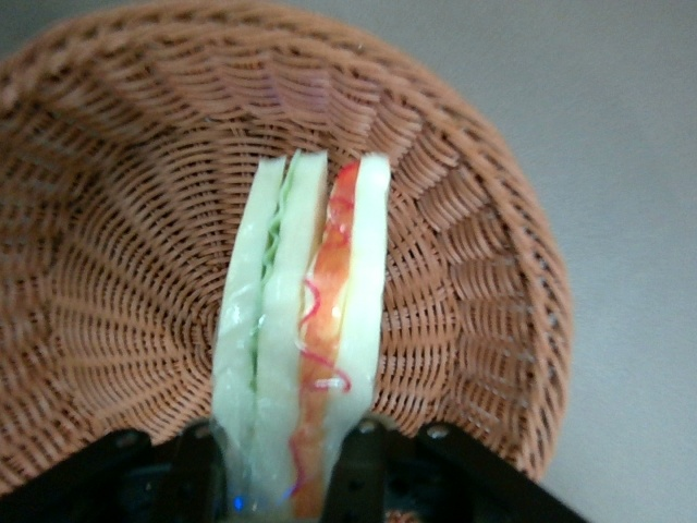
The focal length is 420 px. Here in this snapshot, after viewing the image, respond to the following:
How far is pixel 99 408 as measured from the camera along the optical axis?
0.234 metres

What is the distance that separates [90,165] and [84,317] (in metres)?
0.081

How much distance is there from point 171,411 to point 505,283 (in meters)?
0.190

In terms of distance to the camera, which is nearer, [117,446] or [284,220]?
[117,446]

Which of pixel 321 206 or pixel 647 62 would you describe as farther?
pixel 647 62

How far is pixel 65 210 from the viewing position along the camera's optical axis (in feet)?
0.689

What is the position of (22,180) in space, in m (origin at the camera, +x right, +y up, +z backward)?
(-0.148, 0.039, -0.188)

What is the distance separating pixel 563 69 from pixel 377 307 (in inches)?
6.29

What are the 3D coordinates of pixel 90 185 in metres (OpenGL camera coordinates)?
(-0.129, 0.040, -0.208)

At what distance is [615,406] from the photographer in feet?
0.787

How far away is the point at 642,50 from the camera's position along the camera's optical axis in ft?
0.662

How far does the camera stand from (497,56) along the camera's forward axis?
0.670 feet

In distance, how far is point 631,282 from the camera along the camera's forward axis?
0.225 m

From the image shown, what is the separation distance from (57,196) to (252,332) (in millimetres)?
144

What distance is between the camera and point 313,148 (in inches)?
7.97

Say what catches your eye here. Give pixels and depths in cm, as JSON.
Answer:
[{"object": "sandwich", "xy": [305, 327], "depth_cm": 13.0}, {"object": "reddish-brown wicker basket", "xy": [120, 228], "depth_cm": 21.2}]

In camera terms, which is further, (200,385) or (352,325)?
(200,385)

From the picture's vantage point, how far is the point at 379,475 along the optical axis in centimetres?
9.4
